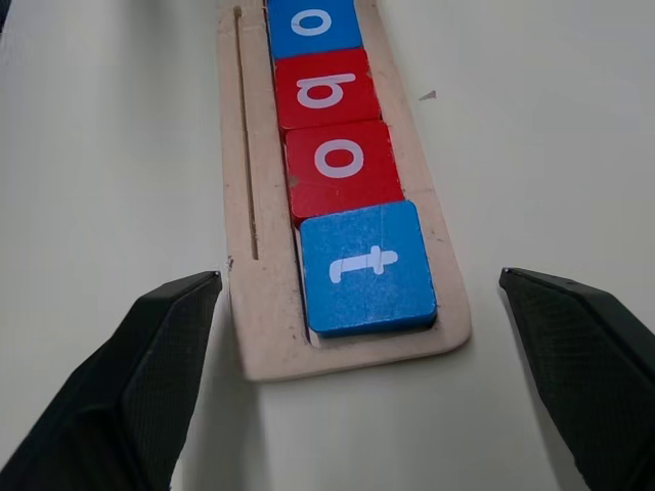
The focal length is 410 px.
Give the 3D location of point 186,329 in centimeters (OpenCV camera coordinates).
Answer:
(-2.6, 1.7, 7.8)

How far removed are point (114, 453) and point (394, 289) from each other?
0.207 feet

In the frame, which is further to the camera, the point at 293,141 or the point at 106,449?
the point at 293,141

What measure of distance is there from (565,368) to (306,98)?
0.325ft

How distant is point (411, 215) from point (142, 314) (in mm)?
66

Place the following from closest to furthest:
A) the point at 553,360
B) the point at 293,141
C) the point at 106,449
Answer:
the point at 106,449 < the point at 553,360 < the point at 293,141

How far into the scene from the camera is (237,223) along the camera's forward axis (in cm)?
11.5

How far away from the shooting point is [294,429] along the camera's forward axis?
0.10 m

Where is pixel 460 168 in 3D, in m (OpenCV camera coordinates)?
(0.043, -0.024, 0.129)

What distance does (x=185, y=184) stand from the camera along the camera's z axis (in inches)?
5.17

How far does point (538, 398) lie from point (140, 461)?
0.287 feet

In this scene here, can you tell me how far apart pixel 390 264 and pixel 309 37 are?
0.286 feet

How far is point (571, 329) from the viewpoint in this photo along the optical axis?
7.5 centimetres

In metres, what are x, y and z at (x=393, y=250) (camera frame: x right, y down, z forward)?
(0.017, 0.002, 0.100)

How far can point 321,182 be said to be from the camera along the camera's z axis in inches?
4.39

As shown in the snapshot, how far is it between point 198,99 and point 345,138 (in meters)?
0.07

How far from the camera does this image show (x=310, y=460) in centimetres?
9.6

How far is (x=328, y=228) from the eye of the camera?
0.10 meters

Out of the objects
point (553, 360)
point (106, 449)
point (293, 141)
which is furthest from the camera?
point (293, 141)

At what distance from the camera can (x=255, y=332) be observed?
0.329 feet

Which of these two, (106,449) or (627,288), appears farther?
(627,288)

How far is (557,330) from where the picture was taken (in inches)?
3.12
